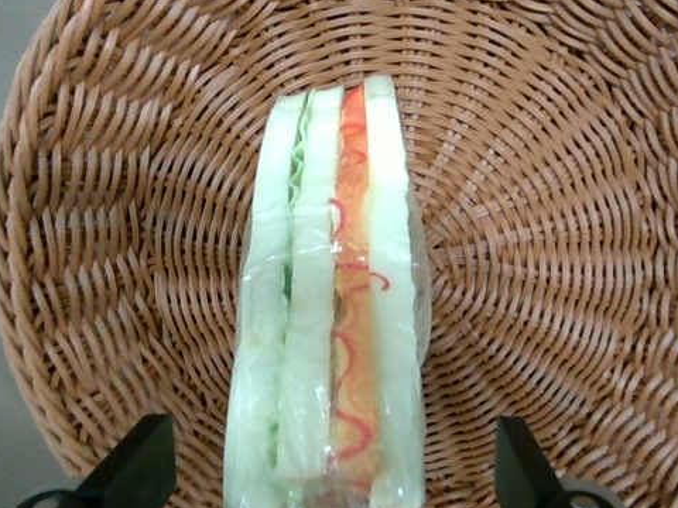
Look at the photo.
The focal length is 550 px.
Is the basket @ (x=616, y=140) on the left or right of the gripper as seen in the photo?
right
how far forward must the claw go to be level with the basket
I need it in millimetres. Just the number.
72
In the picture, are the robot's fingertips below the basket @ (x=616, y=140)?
yes
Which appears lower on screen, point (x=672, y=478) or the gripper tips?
point (x=672, y=478)
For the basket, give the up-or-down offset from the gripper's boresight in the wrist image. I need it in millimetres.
86 up
